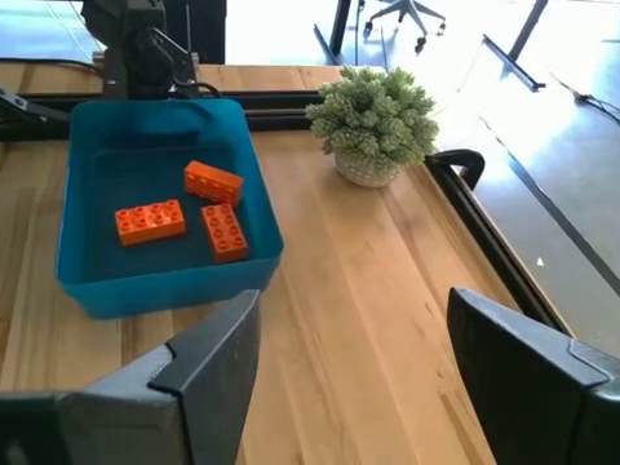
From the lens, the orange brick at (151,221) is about forty-three centimetres away.
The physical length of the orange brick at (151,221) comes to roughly six centimetres.
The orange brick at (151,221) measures four centimetres across.
